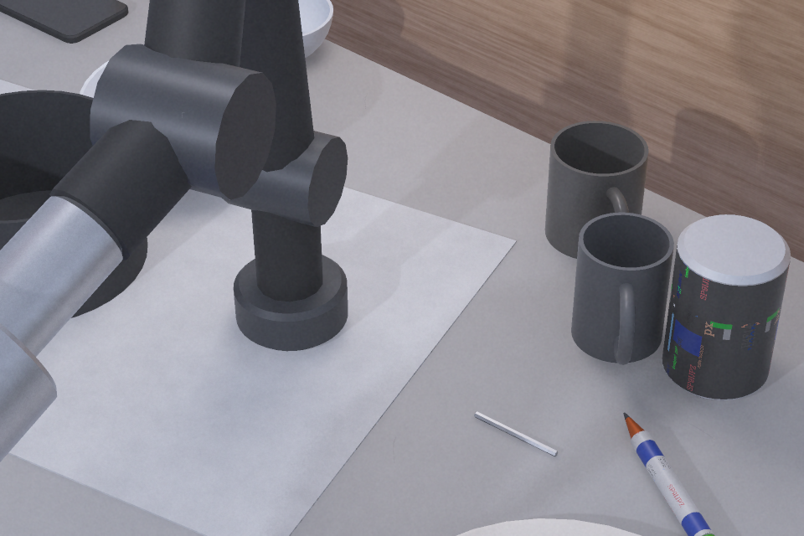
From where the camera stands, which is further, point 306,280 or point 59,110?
point 59,110

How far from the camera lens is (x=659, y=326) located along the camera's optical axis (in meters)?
1.13

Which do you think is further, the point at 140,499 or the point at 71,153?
the point at 71,153

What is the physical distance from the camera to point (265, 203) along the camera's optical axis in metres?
1.07

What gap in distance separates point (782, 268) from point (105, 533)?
465mm

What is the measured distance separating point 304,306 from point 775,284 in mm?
322

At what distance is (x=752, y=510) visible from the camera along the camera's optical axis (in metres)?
1.02

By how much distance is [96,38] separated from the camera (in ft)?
4.86

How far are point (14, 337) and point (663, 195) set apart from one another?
0.84m

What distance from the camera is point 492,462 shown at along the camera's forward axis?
1.06 meters

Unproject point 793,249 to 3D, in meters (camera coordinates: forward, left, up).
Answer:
(1.353, -0.330, 0.016)

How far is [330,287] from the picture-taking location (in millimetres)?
1140

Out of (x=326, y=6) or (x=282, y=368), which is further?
(x=326, y=6)

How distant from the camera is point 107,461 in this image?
1.05m

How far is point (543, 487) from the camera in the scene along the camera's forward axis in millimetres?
1038

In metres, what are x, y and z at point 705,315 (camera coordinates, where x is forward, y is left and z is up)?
(1.055, -0.200, -0.031)

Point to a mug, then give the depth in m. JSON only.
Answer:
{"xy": [621, 296], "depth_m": 1.075}

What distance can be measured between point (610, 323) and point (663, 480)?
5.15 inches
